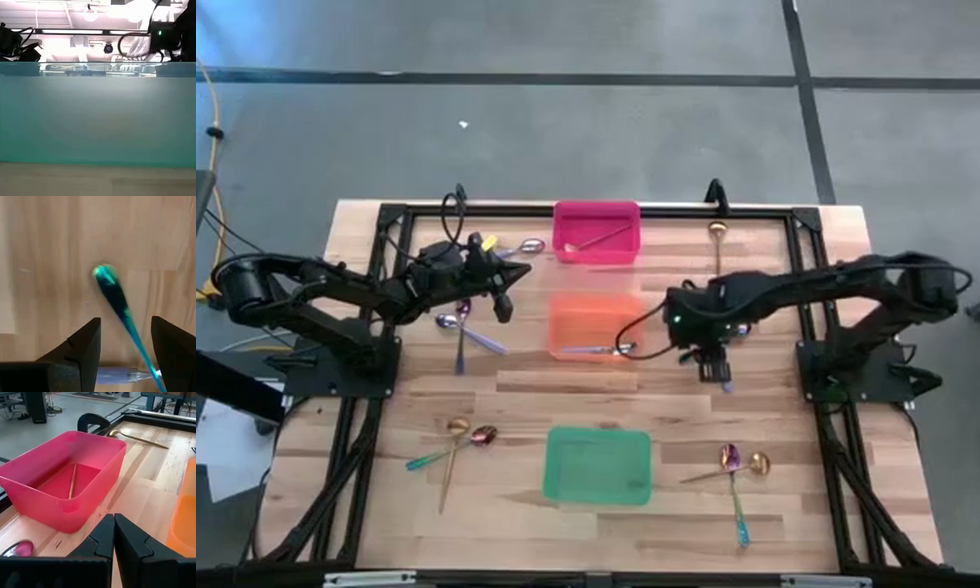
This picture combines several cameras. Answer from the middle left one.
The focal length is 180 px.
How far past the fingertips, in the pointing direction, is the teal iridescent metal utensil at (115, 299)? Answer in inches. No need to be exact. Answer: 1 in
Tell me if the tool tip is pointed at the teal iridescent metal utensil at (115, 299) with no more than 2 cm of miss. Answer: yes
